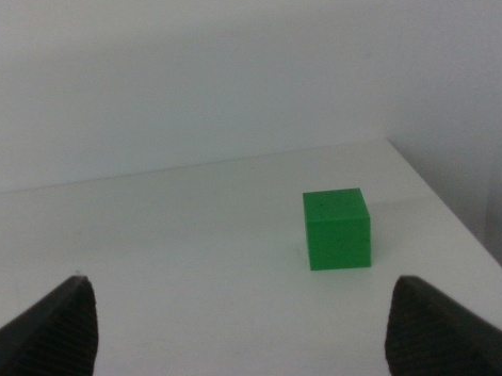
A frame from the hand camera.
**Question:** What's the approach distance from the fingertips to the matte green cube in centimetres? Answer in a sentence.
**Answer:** For the fingertips to be even with the matte green cube, the arm must advance 26.3 cm.

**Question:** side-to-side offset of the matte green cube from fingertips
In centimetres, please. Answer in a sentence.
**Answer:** Compared with the fingertips, the matte green cube sits off to the side by 9.0 cm right.

